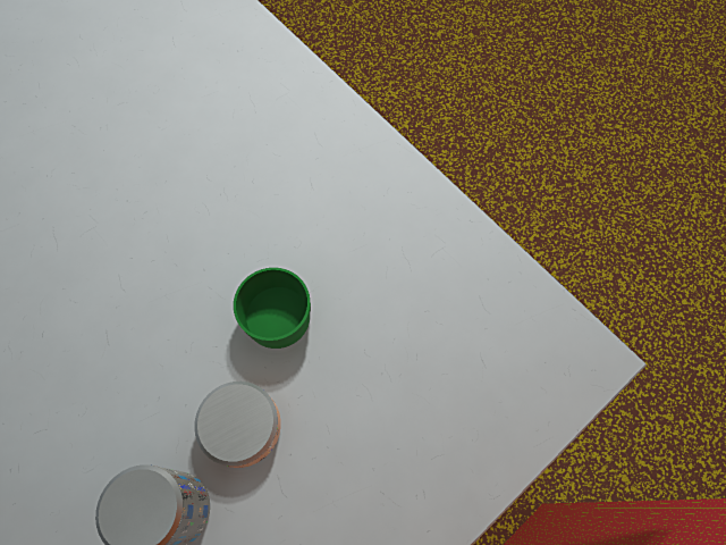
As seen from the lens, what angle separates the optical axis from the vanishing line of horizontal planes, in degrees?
69 degrees
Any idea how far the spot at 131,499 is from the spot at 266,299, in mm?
257 mm
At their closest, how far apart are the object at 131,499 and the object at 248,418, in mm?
24 mm
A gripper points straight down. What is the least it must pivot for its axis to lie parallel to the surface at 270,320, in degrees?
90 degrees
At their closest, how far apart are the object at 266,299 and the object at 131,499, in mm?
148 mm
